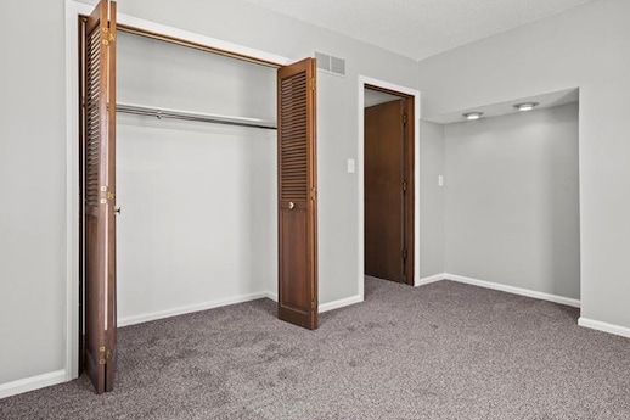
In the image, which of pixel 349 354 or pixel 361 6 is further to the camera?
pixel 361 6

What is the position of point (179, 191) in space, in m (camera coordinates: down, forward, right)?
(-0.17, 3.62, -1.23)

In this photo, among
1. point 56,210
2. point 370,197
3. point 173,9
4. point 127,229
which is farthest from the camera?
point 370,197

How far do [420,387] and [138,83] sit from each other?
313cm

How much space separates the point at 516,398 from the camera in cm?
209

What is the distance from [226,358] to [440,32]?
11.3ft

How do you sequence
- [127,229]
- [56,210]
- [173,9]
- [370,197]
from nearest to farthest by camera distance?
[56,210], [173,9], [127,229], [370,197]

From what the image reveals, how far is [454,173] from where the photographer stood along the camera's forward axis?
483cm

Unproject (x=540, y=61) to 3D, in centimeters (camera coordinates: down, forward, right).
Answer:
(-133, 351, 203)

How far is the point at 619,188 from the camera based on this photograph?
303cm

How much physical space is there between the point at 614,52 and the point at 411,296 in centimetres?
276

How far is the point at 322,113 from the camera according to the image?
12.1 ft

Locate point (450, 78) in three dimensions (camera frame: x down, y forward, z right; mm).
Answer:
(-1434, 4281, 1480)

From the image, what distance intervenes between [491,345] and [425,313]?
809mm

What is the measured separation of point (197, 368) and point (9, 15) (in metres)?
2.29

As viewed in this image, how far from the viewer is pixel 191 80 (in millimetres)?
3638

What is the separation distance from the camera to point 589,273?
10.6 ft

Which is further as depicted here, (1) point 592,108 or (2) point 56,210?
(1) point 592,108

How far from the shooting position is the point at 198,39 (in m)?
2.95

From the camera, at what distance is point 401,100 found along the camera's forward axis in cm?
464

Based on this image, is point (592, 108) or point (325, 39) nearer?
point (592, 108)

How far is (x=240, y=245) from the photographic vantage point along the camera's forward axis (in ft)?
13.2

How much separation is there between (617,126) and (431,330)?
7.03 feet
